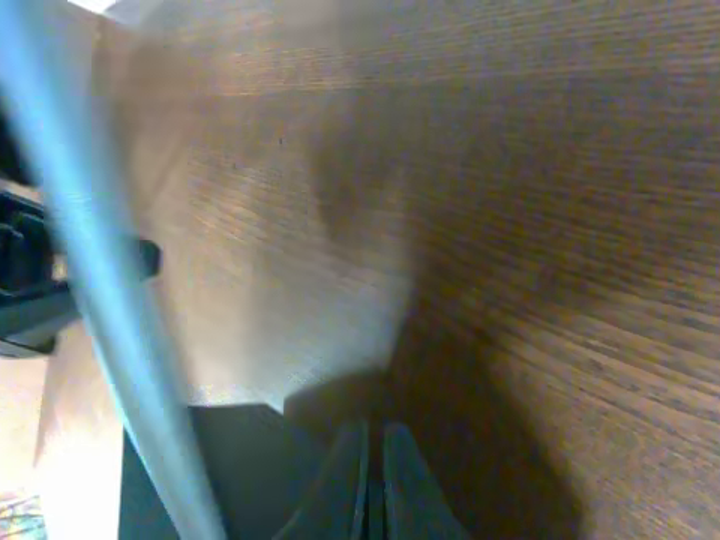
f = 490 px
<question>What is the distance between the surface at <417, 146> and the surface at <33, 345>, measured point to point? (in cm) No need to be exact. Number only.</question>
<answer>22</answer>
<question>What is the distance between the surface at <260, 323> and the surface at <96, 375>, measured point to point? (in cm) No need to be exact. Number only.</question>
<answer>40</answer>
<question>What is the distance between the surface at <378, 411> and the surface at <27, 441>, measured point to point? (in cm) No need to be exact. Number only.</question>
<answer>93</answer>
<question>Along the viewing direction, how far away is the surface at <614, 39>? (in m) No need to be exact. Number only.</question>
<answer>0.16</answer>
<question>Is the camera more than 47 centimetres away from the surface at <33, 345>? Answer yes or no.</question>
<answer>no</answer>
